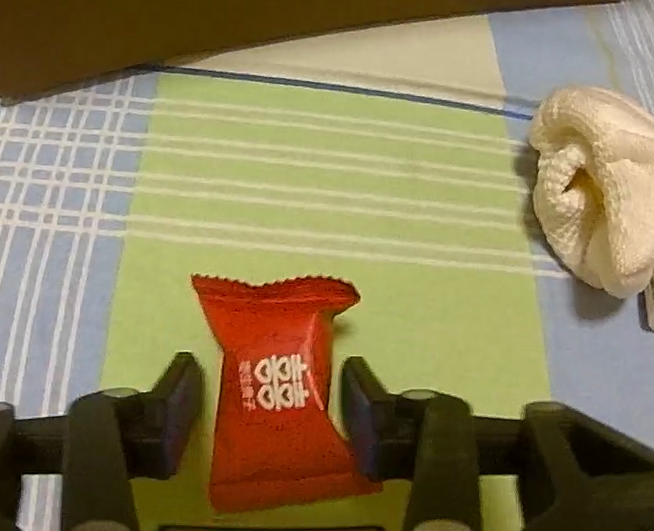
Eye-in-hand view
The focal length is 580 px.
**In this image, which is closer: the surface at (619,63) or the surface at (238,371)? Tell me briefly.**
The surface at (238,371), it seems.

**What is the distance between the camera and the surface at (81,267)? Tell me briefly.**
Close to 180 millimeters.

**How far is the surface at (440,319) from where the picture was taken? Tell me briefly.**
196 millimeters.

